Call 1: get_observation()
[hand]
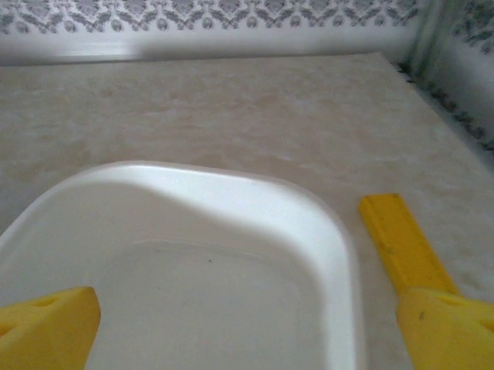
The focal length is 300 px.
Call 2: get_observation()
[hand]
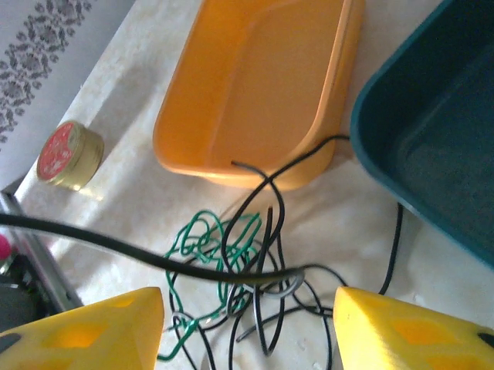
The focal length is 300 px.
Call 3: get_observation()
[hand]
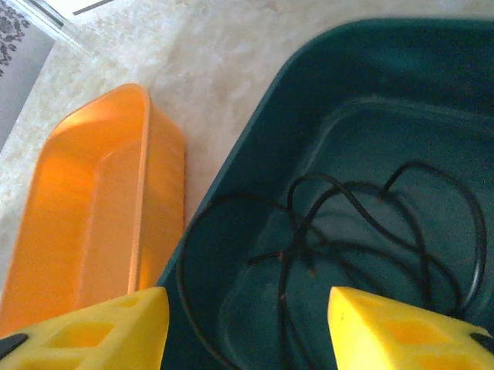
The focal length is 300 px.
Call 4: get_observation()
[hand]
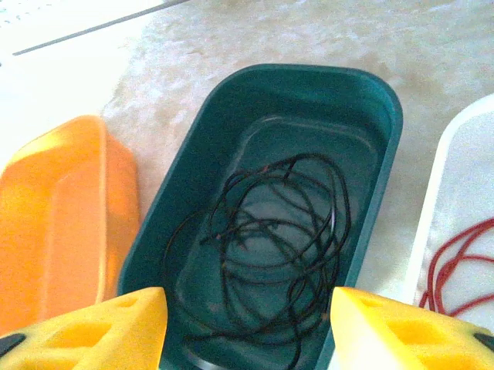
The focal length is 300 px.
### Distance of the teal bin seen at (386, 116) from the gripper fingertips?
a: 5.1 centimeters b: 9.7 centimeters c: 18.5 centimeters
c

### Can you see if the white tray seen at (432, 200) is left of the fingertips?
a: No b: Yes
a

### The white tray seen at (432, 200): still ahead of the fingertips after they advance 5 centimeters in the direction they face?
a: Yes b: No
a

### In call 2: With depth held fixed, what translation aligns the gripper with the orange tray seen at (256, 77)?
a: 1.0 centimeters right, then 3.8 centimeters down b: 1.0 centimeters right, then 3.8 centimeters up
b

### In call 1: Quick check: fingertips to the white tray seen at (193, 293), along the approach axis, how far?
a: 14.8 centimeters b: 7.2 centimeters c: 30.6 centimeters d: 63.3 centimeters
b

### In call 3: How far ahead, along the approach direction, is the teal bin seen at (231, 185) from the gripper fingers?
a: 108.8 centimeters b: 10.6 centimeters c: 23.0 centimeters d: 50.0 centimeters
b

